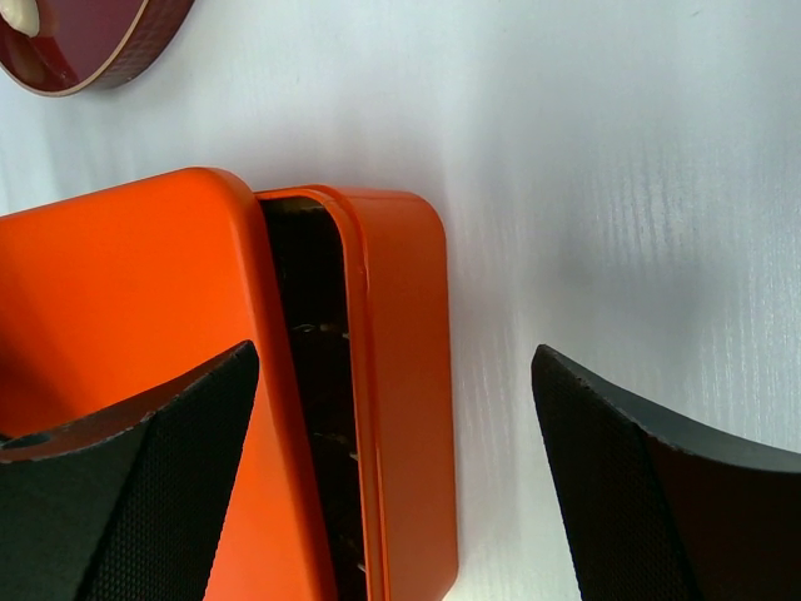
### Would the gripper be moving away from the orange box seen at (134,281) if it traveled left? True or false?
False.

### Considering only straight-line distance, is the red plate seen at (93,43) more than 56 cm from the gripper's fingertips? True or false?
False.

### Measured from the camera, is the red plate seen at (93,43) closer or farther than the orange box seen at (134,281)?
Farther.

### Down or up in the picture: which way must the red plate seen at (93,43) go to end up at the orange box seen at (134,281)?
Down.

